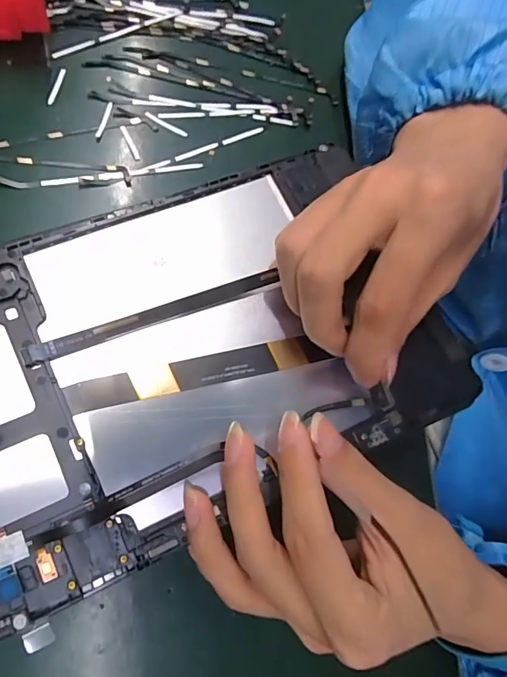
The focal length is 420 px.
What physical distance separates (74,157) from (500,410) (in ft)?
1.245

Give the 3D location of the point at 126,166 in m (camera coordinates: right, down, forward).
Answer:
(-0.085, -0.109, 0.270)

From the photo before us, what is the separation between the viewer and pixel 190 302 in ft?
0.629

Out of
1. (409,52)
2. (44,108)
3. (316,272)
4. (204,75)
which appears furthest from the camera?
(204,75)

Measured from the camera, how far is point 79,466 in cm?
15.8

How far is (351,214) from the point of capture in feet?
0.574

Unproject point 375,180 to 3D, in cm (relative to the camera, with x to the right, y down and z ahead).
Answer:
(4.4, -6.0, 18.0)

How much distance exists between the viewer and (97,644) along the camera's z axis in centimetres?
17.4

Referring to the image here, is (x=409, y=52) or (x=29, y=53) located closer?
(x=409, y=52)

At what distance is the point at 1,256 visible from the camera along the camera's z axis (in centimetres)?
17.3

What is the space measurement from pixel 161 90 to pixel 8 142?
11.0 centimetres

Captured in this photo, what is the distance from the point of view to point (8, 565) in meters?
0.138

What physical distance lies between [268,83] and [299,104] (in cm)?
2.7

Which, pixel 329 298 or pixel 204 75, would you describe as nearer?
pixel 329 298

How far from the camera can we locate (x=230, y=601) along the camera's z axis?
0.155m

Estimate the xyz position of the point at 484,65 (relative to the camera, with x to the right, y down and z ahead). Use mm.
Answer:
(102, -124, 229)

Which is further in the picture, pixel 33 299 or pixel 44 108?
pixel 44 108

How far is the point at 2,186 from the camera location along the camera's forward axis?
242mm

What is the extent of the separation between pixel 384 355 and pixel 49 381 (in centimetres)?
13.7

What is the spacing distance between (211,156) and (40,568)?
0.853 feet

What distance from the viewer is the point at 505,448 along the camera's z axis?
387 mm

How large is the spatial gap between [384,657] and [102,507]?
0.366 feet

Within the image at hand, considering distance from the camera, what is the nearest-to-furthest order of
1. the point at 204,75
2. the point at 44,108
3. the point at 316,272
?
the point at 316,272 < the point at 44,108 < the point at 204,75
